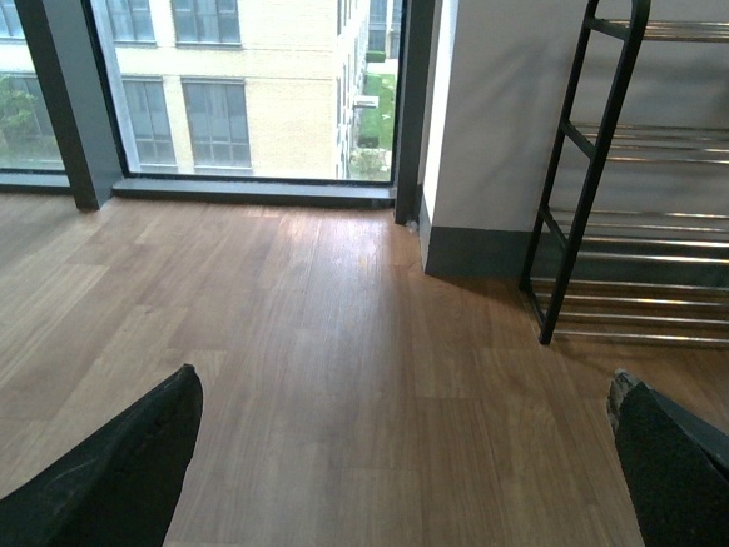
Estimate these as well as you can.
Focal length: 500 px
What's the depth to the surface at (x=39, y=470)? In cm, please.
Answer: 64.5 centimeters.
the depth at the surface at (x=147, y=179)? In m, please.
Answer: 1.493 meters.
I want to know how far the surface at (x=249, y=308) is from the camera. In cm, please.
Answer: 96.8 centimeters.
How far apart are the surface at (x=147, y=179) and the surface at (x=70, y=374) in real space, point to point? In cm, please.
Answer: 84.5 centimeters.
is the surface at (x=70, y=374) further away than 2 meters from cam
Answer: No.
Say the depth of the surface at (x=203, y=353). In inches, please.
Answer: 33.4 inches.
